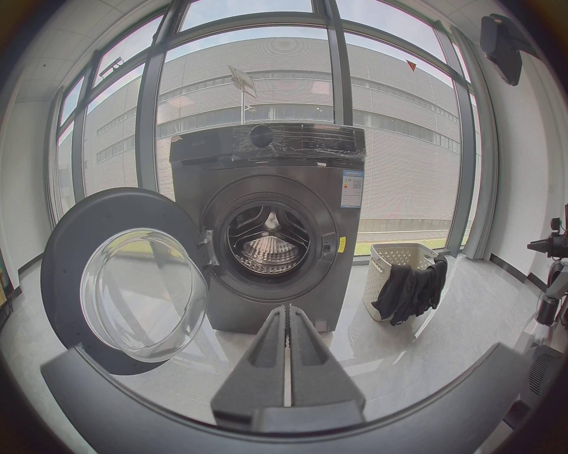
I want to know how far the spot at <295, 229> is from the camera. Its depth is about 0.512m.
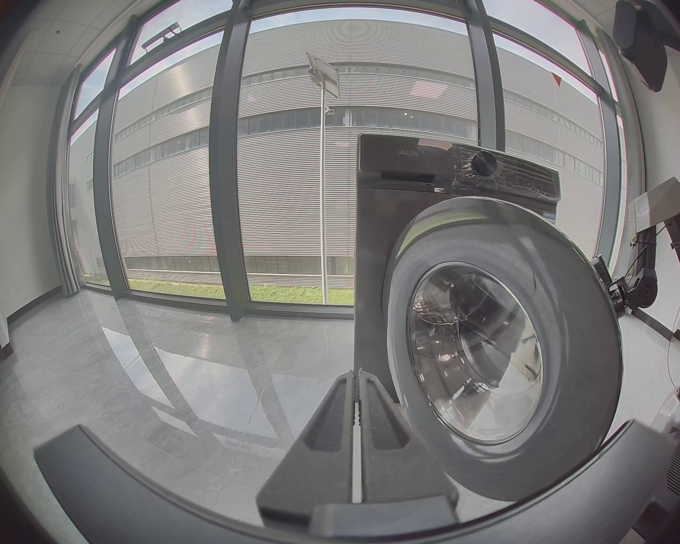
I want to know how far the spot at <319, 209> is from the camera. Its depth is about 1.065m.
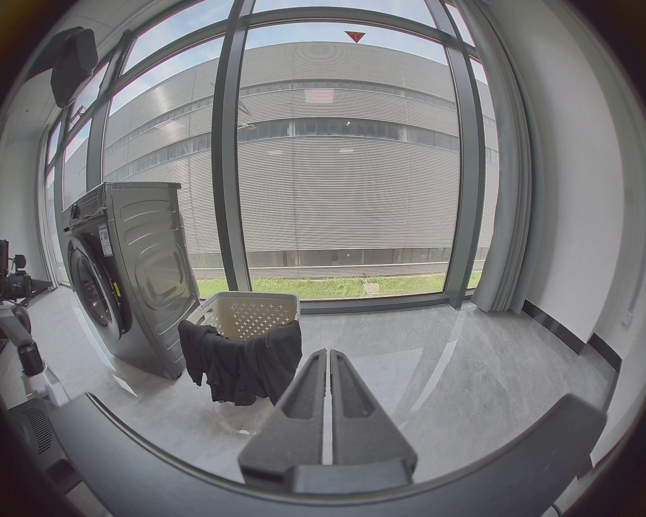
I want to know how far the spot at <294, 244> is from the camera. Its depth is about 1.032m.
